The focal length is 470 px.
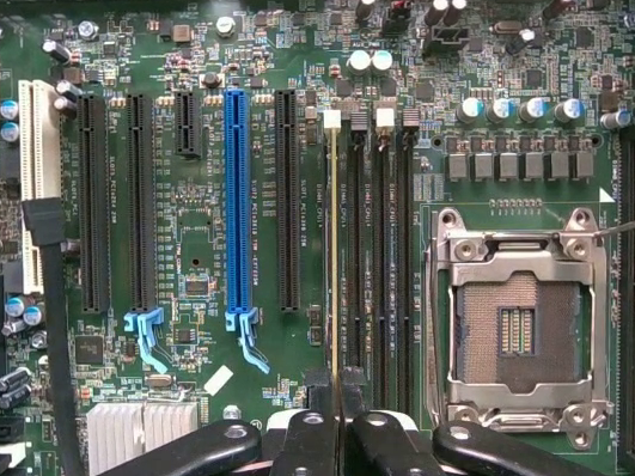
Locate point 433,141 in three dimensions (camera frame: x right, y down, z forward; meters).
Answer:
(0.049, -0.041, 0.198)

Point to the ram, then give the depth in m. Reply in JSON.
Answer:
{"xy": [334, 256], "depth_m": 0.193}

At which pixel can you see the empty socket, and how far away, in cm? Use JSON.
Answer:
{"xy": [518, 328], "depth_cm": 20.0}

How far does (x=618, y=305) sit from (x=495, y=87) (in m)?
0.106

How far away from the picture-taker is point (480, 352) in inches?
7.86

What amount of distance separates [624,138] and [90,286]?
0.230 meters

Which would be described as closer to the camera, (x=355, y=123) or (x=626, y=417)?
(x=355, y=123)

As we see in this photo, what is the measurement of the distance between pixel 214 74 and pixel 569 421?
0.206m

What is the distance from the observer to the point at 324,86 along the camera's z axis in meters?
0.197

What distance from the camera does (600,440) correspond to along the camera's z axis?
20.5 centimetres

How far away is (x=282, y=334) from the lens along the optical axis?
20.1cm

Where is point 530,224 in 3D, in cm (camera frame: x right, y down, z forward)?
(8.9, -0.6, 20.0)

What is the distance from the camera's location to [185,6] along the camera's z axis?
19.4 centimetres

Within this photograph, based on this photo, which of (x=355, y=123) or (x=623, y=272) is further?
(x=623, y=272)

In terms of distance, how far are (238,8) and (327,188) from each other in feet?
0.278

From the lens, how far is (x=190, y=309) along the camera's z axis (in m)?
0.201

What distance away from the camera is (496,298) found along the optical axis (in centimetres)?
19.8

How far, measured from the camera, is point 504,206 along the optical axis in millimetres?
199
